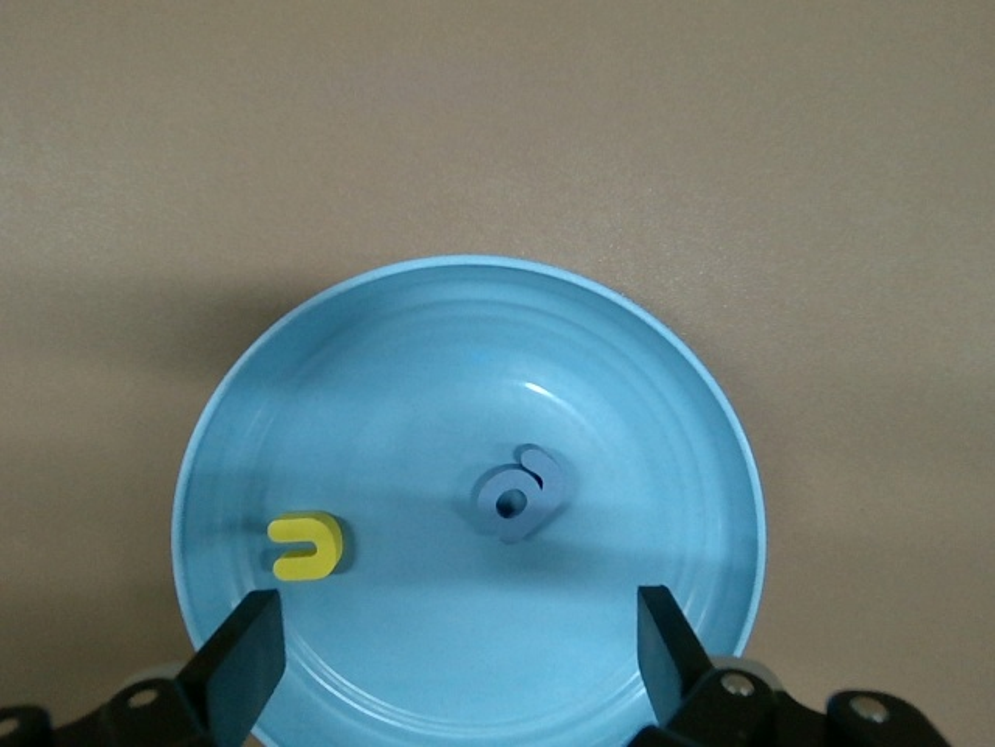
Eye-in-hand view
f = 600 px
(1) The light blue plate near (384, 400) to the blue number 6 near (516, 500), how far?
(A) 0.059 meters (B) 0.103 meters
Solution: A
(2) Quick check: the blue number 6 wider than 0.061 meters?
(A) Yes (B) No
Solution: B
